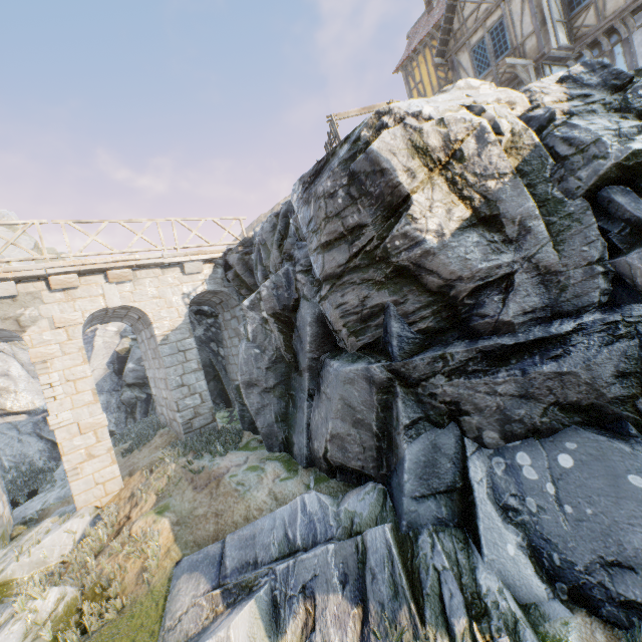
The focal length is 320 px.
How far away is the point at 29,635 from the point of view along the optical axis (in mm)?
4984

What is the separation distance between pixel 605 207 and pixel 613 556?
470 cm

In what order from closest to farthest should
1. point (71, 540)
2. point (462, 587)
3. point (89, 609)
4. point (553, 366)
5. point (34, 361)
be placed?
point (462, 587)
point (553, 366)
point (89, 609)
point (71, 540)
point (34, 361)

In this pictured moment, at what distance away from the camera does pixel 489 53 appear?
13.5 meters

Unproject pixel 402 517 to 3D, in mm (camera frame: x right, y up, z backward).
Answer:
(1341, -3217, -5266)

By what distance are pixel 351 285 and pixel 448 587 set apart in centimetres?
487

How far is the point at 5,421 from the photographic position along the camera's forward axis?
1797 cm

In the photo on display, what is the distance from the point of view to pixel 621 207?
4.60 meters

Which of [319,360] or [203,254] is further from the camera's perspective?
[203,254]

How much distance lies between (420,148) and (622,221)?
320 centimetres

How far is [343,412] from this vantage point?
21.5ft

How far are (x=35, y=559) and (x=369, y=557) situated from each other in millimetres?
8072

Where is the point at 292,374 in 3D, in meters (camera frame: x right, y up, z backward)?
(-0.74, -1.39, -8.34)

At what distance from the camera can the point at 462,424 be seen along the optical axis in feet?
18.1

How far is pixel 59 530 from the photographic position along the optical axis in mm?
7980

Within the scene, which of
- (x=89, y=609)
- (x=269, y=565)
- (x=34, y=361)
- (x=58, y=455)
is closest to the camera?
(x=269, y=565)

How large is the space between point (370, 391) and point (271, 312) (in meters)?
3.63

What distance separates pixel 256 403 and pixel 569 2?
58.5ft

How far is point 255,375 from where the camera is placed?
29.5 feet

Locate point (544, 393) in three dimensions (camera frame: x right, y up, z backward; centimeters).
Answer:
(337, -110, -484)

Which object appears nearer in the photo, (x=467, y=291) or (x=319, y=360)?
(x=467, y=291)

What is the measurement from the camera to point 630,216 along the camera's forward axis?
4.54 metres

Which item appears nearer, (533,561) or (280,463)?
(533,561)
